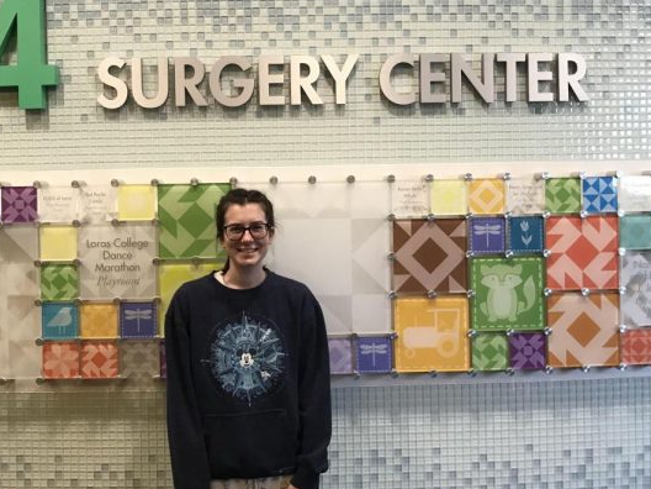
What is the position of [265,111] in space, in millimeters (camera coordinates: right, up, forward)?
(-214, 472, 2253)

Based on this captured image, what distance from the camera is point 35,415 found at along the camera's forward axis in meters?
2.29

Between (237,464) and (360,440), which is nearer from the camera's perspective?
(237,464)

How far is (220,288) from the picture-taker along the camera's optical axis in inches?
75.9

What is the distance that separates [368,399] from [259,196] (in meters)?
0.89

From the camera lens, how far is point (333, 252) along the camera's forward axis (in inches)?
89.2

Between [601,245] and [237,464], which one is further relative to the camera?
[601,245]

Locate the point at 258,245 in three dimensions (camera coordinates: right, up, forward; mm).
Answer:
(-198, 0, 1879)

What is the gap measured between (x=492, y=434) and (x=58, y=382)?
1.57m

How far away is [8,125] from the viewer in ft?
7.37

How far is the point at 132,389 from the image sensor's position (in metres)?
2.28

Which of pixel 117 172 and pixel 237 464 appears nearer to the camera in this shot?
pixel 237 464

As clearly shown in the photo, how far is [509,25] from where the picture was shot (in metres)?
2.28

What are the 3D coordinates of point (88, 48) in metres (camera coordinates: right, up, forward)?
(-0.84, 0.69, 2.22)

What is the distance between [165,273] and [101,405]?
0.53 meters

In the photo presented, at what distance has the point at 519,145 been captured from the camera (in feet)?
7.57

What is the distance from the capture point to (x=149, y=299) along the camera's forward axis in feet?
7.34

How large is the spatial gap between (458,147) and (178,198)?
101 centimetres

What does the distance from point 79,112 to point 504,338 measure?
1711 mm

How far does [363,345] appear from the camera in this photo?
7.47 feet

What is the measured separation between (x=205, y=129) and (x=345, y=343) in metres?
0.91
